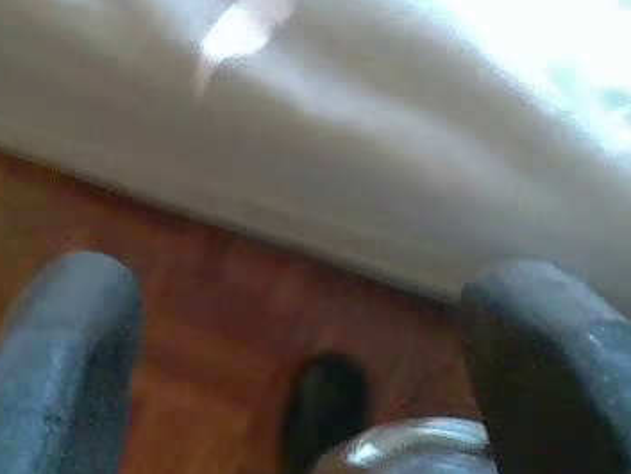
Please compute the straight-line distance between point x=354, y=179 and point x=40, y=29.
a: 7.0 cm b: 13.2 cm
b
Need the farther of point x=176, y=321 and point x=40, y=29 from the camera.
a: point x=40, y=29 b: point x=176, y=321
b
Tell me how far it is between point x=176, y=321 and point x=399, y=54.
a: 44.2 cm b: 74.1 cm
a
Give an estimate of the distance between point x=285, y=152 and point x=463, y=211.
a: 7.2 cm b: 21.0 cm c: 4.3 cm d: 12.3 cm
a
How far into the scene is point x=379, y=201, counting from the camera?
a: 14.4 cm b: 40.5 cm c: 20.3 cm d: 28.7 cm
d
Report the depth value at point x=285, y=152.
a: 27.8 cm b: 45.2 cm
a
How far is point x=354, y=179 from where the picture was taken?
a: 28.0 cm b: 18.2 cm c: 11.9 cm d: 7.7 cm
a
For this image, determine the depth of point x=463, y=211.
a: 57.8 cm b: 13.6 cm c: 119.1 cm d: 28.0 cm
d
